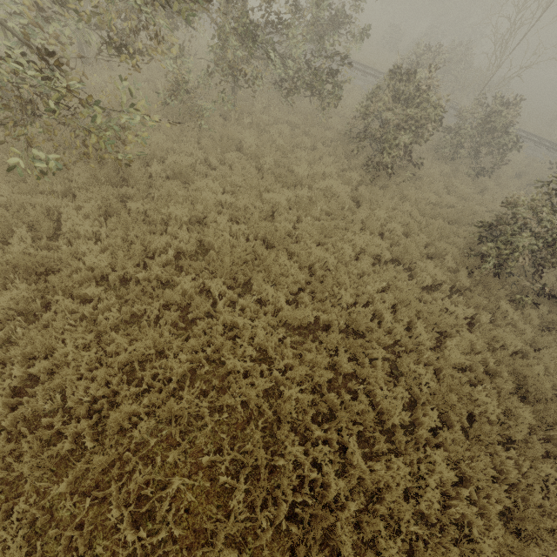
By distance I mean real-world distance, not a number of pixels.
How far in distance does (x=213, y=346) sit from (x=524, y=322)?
30.2 ft

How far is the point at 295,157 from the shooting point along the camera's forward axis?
11.1 metres

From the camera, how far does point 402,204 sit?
35.5ft

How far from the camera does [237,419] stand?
16.9 ft

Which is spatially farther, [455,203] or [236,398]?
[455,203]

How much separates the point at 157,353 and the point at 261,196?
584cm

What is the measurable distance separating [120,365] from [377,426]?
4.99m

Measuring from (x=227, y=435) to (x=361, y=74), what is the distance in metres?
22.7

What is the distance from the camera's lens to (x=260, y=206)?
848 centimetres

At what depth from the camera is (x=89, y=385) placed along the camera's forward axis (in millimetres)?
4605

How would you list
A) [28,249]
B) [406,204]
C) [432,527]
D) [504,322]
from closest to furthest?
[432,527], [28,249], [504,322], [406,204]

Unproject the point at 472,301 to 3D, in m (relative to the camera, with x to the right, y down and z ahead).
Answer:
(5.67, 0.67, 8.15)

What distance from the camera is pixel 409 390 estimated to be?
21.1 ft

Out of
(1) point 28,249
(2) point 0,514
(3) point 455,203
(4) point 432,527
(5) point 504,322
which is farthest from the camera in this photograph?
(3) point 455,203

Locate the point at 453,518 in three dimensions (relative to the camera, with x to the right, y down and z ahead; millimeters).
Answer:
(3146, 4301, 4996)

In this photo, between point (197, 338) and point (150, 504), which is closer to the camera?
point (150, 504)

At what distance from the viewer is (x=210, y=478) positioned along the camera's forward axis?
455 cm

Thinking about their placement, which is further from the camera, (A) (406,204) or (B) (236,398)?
(A) (406,204)

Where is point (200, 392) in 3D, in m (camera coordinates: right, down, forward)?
(-1.47, 2.16, 5.27)

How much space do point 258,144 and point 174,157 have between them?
3.10m

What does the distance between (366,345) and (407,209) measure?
20.6 ft

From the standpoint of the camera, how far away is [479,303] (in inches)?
314

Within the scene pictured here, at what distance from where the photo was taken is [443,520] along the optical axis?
487 cm
